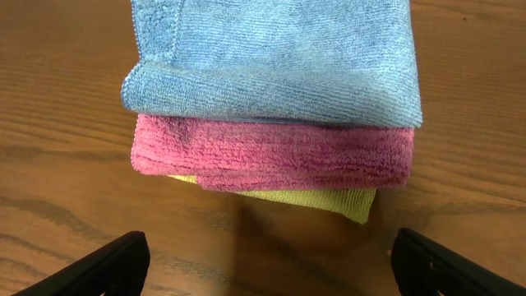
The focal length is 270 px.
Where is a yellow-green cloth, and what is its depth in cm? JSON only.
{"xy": [329, 201], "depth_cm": 16.6}
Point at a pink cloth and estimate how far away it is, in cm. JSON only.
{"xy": [271, 156], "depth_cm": 14.3}
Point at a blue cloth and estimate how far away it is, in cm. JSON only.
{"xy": [279, 57], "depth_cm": 14.3}
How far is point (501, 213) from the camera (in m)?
0.17
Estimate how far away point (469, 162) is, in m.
0.19
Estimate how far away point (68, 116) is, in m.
0.23
